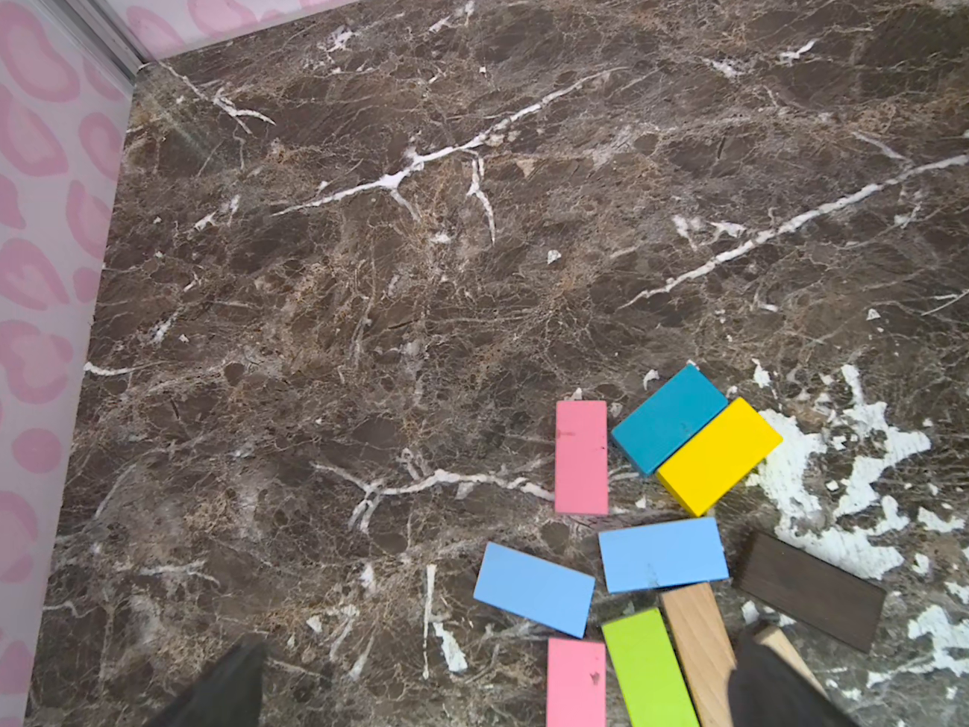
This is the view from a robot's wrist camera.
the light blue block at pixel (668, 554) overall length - 6 centimeters
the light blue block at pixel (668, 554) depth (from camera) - 26 centimeters
